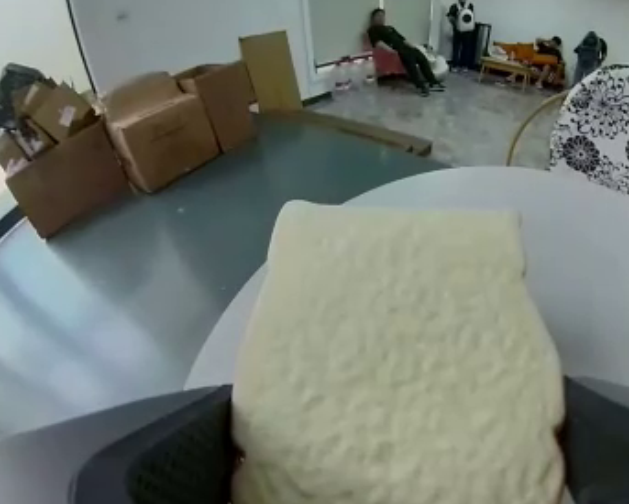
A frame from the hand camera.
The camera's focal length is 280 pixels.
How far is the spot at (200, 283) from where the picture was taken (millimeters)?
The camera is 1196 millimeters from the spot at (200, 283).
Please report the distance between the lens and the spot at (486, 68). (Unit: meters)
That's 4.281 meters.
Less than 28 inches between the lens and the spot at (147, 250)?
No
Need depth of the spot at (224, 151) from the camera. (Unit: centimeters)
The depth is 206.3 centimeters.
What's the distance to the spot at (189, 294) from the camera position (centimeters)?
Estimated at 116.5 centimeters.
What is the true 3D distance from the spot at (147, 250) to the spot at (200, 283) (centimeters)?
Around 46.8 centimeters.
